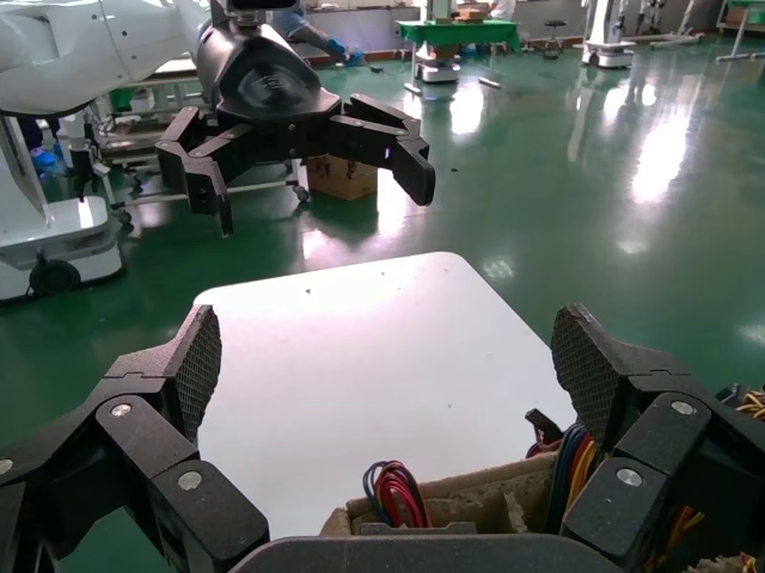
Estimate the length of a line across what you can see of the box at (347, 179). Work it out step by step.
Real size ≈ 45.3 cm
Endpoints: (307, 170), (377, 187)
Size in the image = √((377 - 307)² + (187 - 170)²) = 72 px
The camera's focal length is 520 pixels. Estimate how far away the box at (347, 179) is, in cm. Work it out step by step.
Depth = focal length · real size / size in the image = 520 · 45.3 / 72 = 327.2 cm
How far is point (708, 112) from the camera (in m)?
4.56
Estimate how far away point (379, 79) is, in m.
6.21
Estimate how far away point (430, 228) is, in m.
2.84
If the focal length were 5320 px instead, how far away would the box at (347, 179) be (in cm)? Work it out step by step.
Depth = focal length · real size / size in the image = 5320 · 45.3 / 72 = 3347.2 cm
